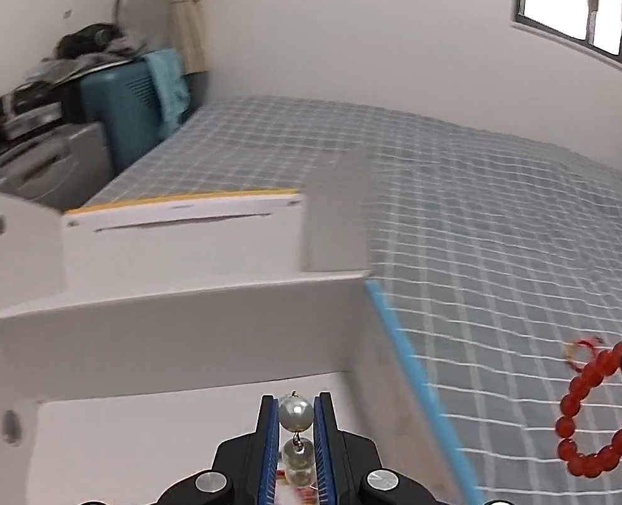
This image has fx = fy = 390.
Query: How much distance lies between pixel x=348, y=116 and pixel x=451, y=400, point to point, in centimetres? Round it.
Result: approximately 93 centimetres
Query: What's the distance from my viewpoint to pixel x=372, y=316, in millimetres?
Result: approximately 304 millimetres
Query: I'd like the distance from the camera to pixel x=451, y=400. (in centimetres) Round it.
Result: approximately 35 centimetres
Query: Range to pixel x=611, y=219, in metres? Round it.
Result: approximately 0.84 metres
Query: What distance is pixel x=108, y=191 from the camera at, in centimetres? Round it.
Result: approximately 75 centimetres
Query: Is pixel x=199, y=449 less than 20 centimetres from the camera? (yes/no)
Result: no
